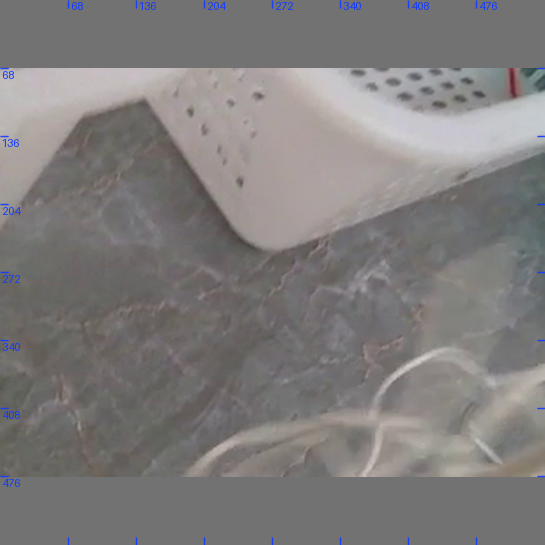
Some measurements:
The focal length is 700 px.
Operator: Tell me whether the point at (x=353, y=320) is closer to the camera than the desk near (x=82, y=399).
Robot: no
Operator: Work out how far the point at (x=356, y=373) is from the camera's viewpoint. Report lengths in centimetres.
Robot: 24.7
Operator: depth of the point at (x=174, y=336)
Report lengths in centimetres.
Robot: 22.7
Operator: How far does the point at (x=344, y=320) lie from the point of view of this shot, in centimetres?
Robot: 25.8
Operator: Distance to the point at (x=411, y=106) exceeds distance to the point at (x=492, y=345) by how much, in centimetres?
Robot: 5.5
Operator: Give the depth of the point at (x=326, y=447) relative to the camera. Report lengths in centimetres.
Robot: 22.7
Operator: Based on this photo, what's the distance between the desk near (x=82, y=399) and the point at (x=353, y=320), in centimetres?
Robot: 10.5
